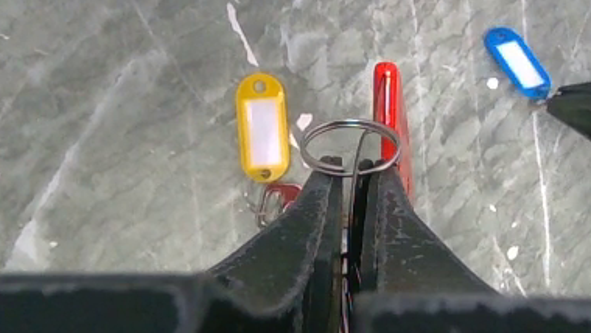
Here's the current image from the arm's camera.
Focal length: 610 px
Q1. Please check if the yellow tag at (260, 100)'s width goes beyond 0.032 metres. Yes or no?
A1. No.

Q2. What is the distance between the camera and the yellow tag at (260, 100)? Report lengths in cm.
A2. ~27.4 centimetres.

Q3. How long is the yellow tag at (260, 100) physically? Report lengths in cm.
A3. ~4.8 centimetres.

